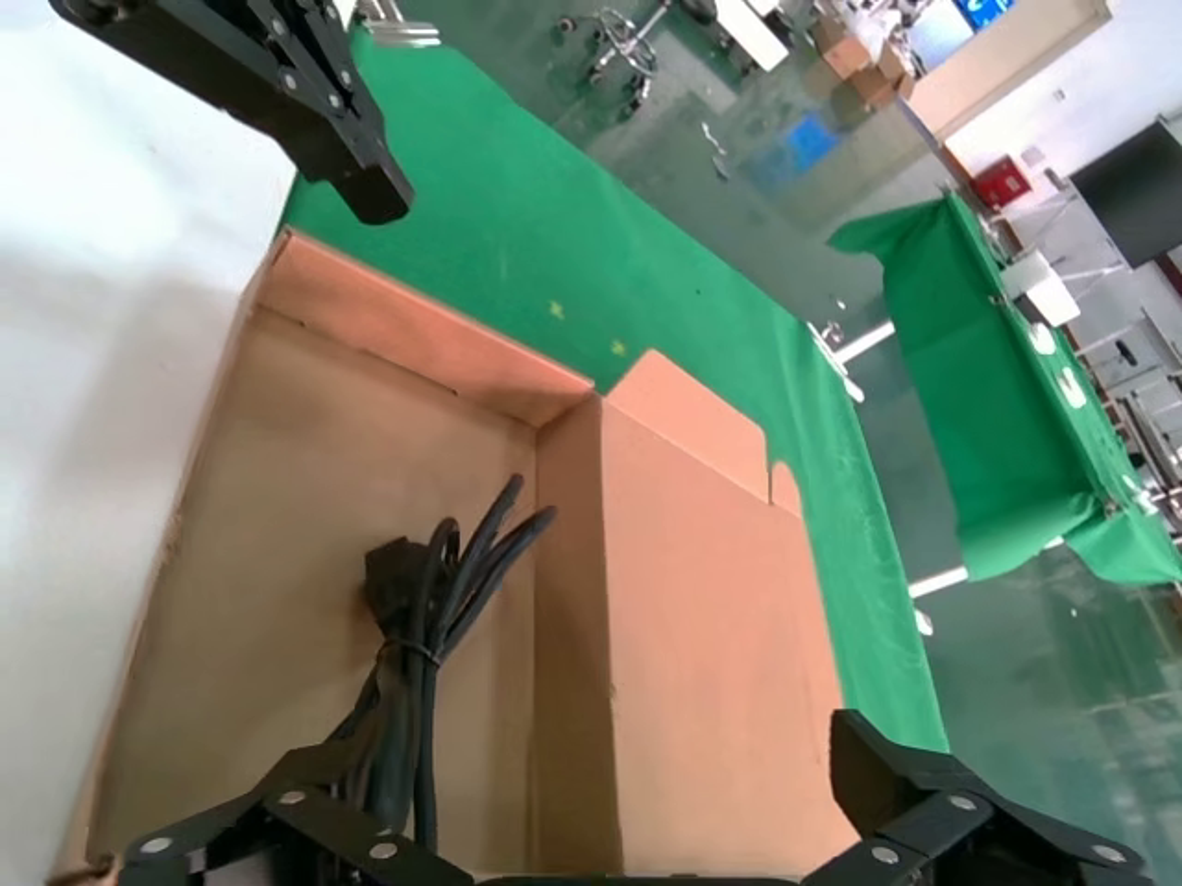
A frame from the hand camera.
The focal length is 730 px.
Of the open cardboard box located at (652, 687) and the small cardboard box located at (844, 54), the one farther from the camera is the small cardboard box.
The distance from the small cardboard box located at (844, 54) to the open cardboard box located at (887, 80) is 48.9 centimetres.
